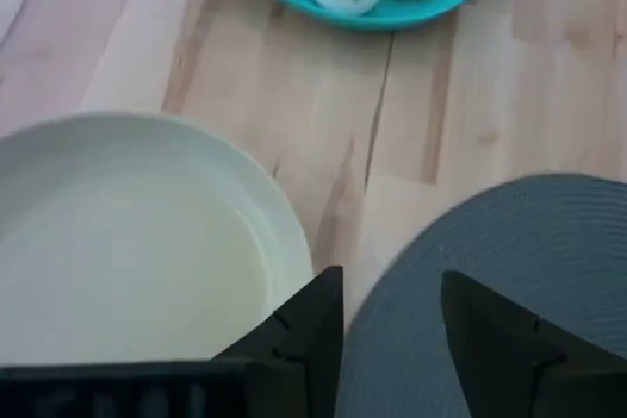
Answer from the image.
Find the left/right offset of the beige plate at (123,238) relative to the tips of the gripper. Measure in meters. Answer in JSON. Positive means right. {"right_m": -0.141}
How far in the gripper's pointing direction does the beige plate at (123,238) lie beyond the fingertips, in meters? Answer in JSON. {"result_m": 0.095}
